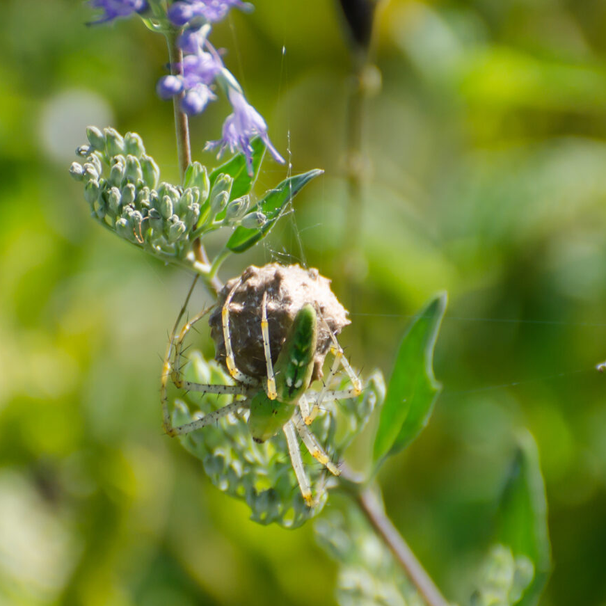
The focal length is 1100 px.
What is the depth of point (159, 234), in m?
0.107
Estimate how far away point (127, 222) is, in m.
0.106
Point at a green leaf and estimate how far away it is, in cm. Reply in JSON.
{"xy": [525, 523], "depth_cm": 13.4}
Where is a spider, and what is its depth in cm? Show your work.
Position in the image: (278, 362)
Edges: (274, 266), (306, 503)
Span in the image = sqrt((306 - 274)**2 + (503 - 266)**2) = 239 px
True span ~ 2.4 cm
Distance from the camera = focal length * true span / span in the image = 1100 * 2.4 / 239 = 11.0 cm
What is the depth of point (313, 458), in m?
0.123
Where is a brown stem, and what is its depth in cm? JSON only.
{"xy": [416, 572], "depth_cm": 12.8}
